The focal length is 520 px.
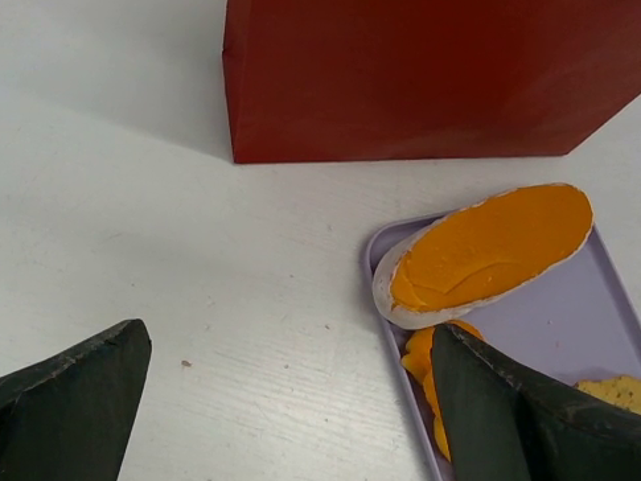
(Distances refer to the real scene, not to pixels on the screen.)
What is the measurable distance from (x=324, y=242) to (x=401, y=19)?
0.174 metres

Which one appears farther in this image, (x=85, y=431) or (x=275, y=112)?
(x=275, y=112)

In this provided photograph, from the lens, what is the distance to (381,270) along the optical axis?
1.238 feet

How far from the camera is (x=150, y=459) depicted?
32.8 cm

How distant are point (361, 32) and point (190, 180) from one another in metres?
0.176

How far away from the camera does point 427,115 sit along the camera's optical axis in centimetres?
40.1

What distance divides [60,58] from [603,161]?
50.1cm

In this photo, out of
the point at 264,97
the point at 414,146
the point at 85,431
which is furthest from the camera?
the point at 414,146

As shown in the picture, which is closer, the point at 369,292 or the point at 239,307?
the point at 239,307

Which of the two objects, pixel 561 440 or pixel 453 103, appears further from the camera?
pixel 453 103

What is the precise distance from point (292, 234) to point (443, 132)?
14.7cm

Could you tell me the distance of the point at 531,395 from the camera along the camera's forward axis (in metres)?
0.089

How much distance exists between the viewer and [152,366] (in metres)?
0.350

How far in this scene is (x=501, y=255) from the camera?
390 mm

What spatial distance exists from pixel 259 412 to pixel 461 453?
25.9cm

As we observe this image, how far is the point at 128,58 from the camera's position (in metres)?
0.439

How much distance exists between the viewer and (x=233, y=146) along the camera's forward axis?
408 mm

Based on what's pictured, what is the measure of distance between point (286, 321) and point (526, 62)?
0.244 meters

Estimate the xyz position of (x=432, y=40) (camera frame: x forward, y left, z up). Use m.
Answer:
(0.325, -0.068, 0.121)

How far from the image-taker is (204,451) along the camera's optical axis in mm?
337

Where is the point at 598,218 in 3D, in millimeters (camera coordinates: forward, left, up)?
(487, -257, 20)

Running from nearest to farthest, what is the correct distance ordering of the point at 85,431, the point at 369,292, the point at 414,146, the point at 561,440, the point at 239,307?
the point at 561,440
the point at 85,431
the point at 239,307
the point at 369,292
the point at 414,146

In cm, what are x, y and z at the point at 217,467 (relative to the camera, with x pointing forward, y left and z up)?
(33.6, 6.9, -15.2)
